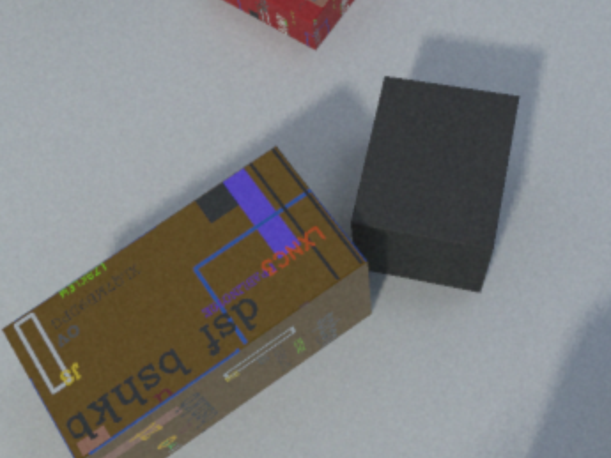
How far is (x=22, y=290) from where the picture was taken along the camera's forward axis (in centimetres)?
47.2

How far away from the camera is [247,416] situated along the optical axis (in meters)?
0.440

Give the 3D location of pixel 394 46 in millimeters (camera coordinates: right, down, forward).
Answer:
(48, -99, 503)

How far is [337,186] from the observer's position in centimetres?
47.7

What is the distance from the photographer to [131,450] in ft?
1.277

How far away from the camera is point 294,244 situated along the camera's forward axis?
38.2 cm

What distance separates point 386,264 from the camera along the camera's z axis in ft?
1.452

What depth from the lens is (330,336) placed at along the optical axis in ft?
1.438

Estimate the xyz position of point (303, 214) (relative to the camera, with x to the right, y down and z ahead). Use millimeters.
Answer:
(-1, -6, 386)

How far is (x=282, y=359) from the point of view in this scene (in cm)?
41.9

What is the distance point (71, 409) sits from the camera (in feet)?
1.198
